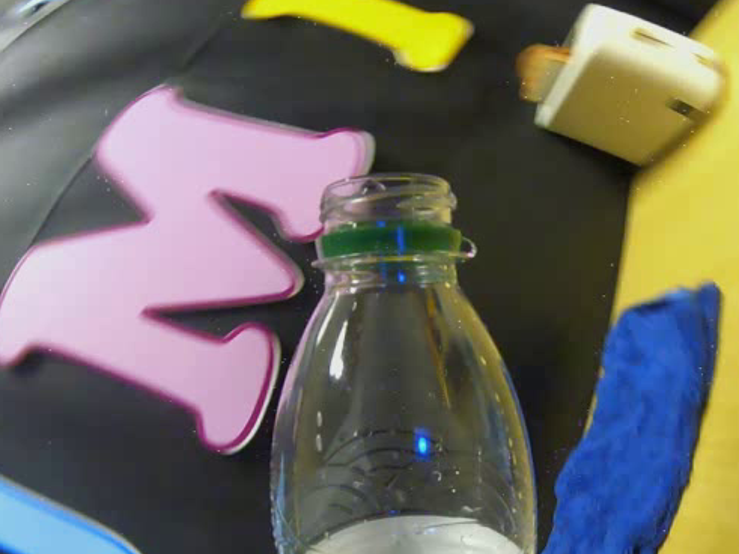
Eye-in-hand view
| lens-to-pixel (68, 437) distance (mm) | 346 |
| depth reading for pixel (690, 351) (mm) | 315 |
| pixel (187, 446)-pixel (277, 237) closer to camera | pixel (187, 446) |
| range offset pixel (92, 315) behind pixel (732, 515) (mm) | 178 |
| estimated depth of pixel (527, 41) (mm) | 591 |
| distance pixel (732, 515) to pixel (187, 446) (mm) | 417 |
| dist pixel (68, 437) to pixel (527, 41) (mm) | 764 |
